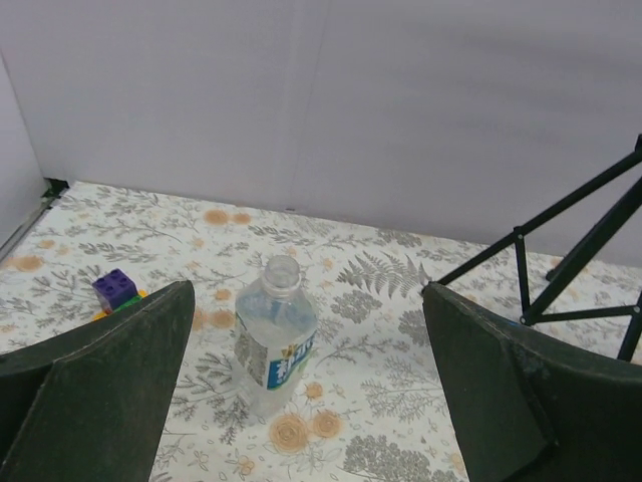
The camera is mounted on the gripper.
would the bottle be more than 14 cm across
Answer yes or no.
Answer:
No
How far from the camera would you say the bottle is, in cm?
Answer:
Approximately 31.6 cm
